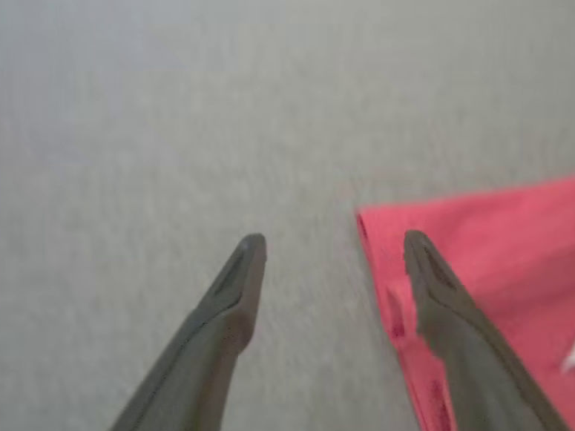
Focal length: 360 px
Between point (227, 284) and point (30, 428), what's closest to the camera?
point (227, 284)
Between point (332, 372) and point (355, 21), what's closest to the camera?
point (332, 372)
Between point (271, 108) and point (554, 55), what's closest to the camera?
point (271, 108)
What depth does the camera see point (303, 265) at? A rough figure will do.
approx. 16 centimeters
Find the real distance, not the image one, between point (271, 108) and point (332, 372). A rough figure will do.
approx. 14 centimeters
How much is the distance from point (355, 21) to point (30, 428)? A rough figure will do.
approx. 29 centimeters
